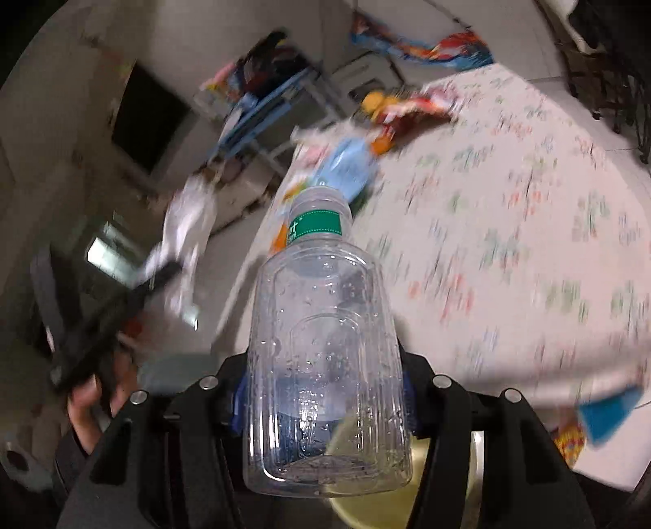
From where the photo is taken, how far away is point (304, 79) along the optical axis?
3.194 ft

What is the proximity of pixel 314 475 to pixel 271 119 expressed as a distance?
1.328 m

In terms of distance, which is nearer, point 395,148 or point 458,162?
point 458,162

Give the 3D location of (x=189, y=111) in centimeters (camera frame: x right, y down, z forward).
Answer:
(-109.4, -130.7, 148.4)

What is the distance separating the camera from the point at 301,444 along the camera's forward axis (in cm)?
6.0

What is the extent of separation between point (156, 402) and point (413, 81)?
4.512 ft

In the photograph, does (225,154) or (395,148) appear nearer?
(395,148)

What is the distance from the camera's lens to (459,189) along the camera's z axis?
0.198m

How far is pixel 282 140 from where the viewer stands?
1502mm

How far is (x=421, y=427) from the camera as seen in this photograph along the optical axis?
6.4 cm

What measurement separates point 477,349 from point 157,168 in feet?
9.851

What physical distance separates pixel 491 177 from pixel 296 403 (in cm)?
23.2

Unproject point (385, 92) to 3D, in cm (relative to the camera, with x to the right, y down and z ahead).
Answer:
(11.9, -36.0, 39.5)

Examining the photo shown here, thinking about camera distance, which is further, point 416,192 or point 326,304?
point 416,192

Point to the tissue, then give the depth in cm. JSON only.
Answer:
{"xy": [183, 228], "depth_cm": 20.4}

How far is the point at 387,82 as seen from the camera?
95.6 cm

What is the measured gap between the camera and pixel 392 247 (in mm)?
216

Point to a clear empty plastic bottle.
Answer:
[326, 346]

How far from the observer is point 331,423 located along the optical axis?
0.213 feet
